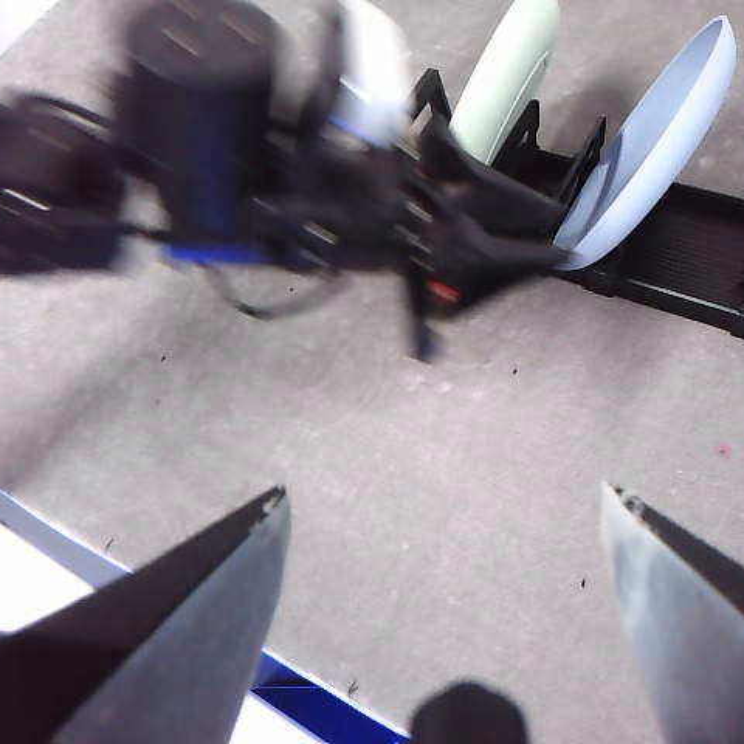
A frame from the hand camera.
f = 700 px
<question>What's the remaining forward stroke to the green plate at (516, 64)? Tell me briefly.</question>
<answer>Roughly 14.6 in.</answer>
<question>need to line up on the green plate at (516, 64), how much each way
Reply in plain English.</question>
<answer>1.5 in to the right and 3.6 in up to line up with the green plate at (516, 64).</answer>
